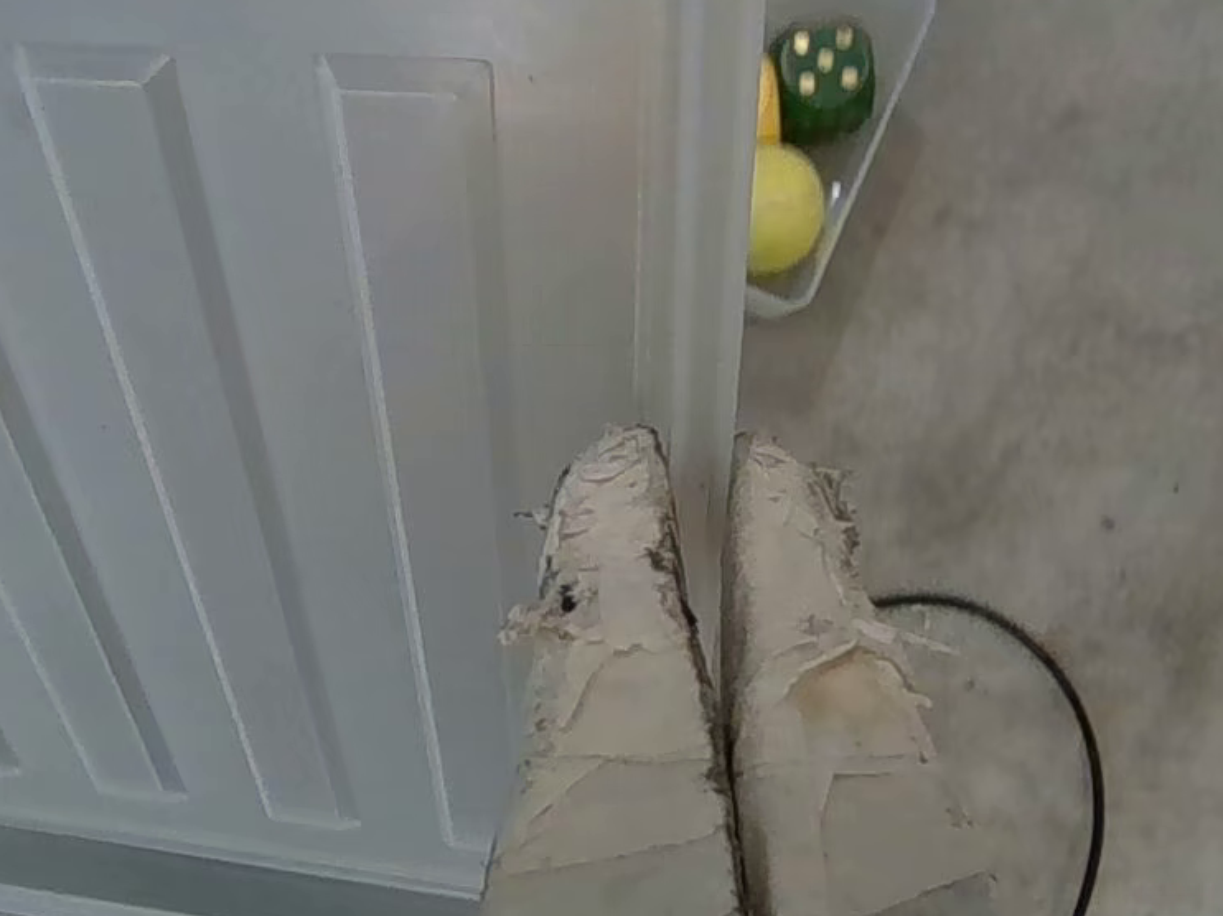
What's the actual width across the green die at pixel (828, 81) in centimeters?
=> 4.8
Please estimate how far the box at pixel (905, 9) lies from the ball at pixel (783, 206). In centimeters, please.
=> 11.1
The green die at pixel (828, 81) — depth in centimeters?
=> 53.5
